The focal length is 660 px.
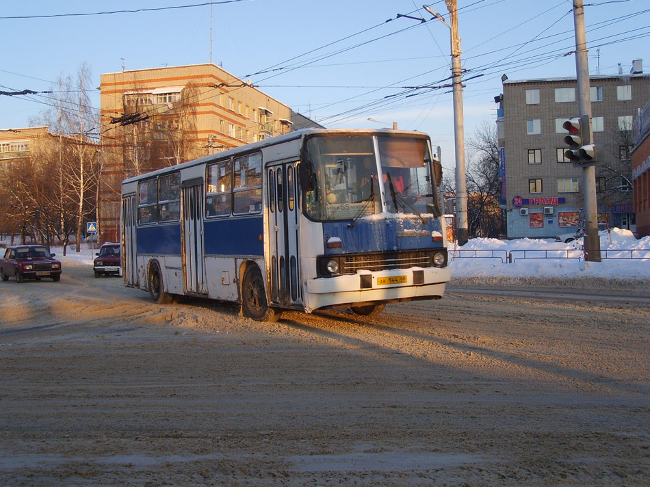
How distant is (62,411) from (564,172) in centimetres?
6088

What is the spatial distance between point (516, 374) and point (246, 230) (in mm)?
6295

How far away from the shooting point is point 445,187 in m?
69.3

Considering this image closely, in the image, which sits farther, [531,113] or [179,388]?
[531,113]

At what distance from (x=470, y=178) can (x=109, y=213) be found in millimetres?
38433

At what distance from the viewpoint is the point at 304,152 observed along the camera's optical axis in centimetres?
1028

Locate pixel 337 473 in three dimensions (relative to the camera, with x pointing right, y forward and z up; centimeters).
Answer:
(8, 438, -153)

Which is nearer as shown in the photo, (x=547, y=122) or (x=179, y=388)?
(x=179, y=388)

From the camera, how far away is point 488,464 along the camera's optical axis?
14.7ft

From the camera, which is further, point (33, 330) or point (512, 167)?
point (512, 167)

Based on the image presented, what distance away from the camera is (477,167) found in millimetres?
74995

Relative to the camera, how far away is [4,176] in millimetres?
70298

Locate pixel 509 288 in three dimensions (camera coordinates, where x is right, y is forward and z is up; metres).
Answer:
(5.33, 19.08, -1.30)

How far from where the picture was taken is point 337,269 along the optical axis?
33.0 feet

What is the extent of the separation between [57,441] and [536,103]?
203 ft

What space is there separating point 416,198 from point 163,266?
7930 millimetres

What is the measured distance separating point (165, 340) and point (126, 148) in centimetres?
3990

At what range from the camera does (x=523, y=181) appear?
61497mm

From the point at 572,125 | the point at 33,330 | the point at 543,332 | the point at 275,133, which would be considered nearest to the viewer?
the point at 543,332

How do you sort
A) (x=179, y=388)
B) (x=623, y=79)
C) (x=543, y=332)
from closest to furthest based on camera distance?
(x=179, y=388)
(x=543, y=332)
(x=623, y=79)

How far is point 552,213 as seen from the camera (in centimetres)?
6118

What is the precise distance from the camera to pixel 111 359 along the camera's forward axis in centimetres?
894

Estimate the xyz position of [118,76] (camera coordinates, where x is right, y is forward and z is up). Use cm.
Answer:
(-1982, 6271, 1601)
